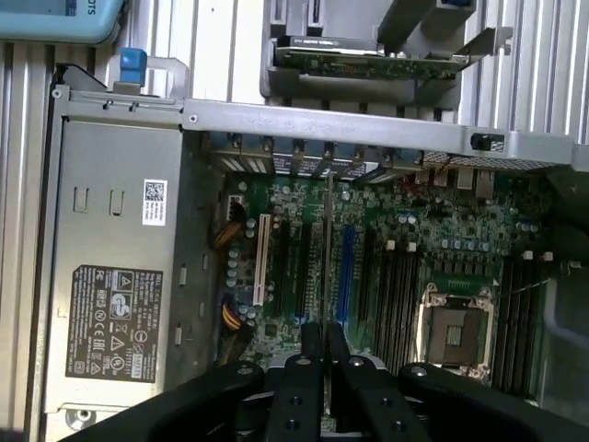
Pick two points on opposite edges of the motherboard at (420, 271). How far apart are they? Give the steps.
Physical size ≈ 31.1 cm
Edge pixels: (222, 258), (534, 279)
Apparent size = √((534 - 222)² + (279 - 258)²) = 313 px
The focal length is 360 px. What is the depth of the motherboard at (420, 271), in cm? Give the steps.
Distance from the camera = focal length · physical size / apparent size = 360 · 31.1 / 313 = 35.8 cm
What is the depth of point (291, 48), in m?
0.293
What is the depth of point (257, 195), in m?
0.352
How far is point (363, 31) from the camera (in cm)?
36.3
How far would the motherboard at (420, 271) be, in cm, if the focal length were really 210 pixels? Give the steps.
Distance from the camera = focal length · physical size / apparent size = 210 · 31.1 / 313 = 20.9 cm
